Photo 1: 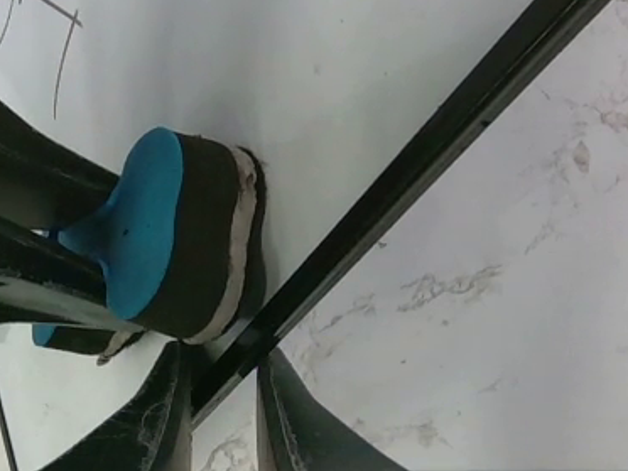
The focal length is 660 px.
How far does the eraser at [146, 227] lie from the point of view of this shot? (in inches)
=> 4.5 inches.
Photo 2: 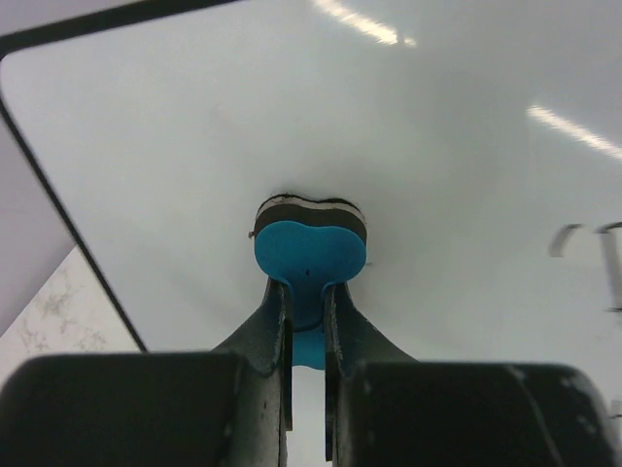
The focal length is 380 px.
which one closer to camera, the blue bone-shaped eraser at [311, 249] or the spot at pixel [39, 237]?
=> The blue bone-shaped eraser at [311, 249].
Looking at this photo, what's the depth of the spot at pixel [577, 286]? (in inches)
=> 5.1 inches.
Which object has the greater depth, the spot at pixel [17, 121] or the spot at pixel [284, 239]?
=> The spot at pixel [17, 121].
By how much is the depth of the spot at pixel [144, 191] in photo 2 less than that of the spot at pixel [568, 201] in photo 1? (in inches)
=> 4.2 inches.
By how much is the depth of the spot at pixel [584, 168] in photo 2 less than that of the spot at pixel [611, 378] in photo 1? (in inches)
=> 4.9 inches.
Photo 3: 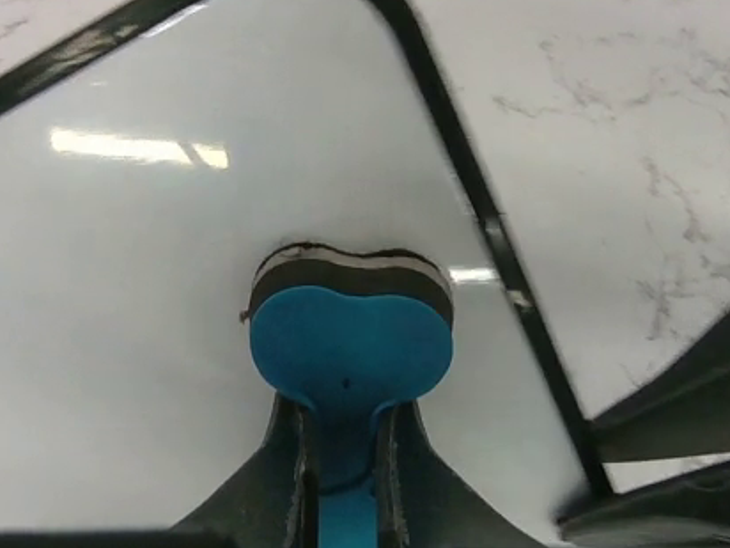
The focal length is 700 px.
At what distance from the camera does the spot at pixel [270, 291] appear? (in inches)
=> 4.7 inches.
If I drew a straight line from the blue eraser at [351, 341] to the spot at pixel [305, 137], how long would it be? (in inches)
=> 1.4 inches.
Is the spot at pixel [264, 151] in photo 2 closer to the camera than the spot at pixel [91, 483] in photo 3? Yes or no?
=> Yes.
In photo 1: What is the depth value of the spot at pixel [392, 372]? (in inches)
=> 9.8 inches.
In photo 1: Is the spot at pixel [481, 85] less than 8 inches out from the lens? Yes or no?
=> Yes.
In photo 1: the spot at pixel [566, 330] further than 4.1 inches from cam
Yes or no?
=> Yes.
